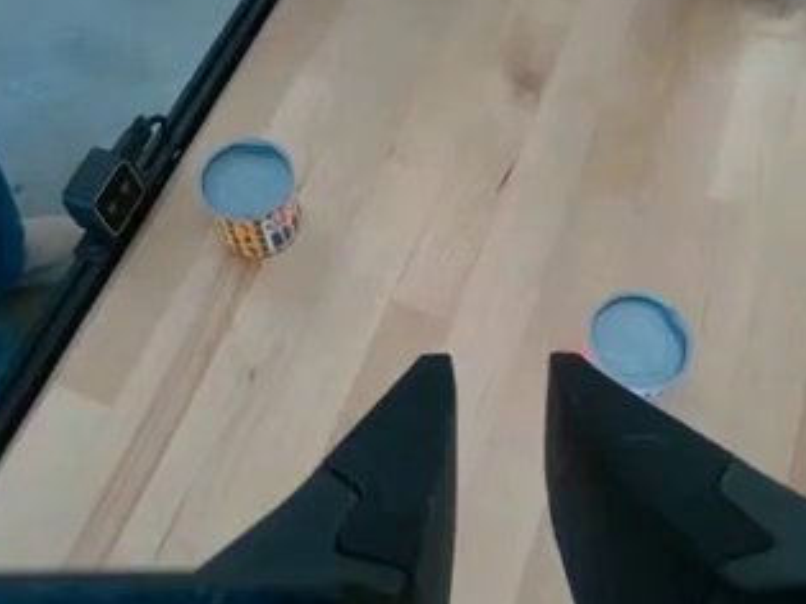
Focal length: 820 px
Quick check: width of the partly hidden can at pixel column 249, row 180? roughly 0.060 metres
